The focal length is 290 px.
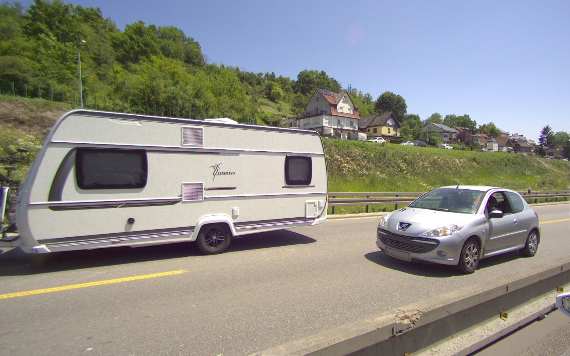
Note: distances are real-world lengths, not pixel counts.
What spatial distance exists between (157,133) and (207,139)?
876mm

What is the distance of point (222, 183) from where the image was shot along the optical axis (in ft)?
18.9

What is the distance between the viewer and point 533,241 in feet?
21.0

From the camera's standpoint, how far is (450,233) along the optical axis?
536cm

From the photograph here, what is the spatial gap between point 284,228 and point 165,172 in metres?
2.70

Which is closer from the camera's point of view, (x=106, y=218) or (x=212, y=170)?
(x=106, y=218)

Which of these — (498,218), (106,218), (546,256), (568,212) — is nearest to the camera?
(106,218)

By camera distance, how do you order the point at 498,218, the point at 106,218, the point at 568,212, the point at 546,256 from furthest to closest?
the point at 568,212 > the point at 546,256 > the point at 498,218 > the point at 106,218

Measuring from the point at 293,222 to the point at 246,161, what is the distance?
1.75 meters

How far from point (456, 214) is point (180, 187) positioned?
17.1 ft

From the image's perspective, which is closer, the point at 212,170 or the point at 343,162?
the point at 212,170

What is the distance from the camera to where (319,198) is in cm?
698

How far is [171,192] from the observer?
5283mm

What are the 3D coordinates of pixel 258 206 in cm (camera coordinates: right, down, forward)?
(-61, 52, 616)

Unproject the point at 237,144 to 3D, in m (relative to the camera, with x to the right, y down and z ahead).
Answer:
(-1.01, -0.69, 5.92)

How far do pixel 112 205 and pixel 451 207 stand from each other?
6317 millimetres

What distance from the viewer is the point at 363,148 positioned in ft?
114

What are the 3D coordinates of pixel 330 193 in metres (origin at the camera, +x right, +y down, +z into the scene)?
(1.07, 0.32, 7.15)

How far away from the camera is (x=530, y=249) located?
21.3 ft

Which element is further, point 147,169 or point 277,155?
point 277,155

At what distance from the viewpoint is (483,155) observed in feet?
213

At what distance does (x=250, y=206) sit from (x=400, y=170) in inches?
1221

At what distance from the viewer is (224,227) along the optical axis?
5.74m
